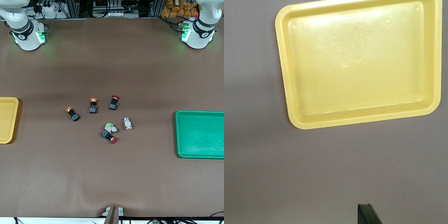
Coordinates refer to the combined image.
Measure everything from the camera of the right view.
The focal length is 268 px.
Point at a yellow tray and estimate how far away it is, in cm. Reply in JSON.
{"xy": [361, 57], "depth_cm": 57.6}
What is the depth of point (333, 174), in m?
0.66
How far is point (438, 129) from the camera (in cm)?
61.9
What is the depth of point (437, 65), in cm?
55.3
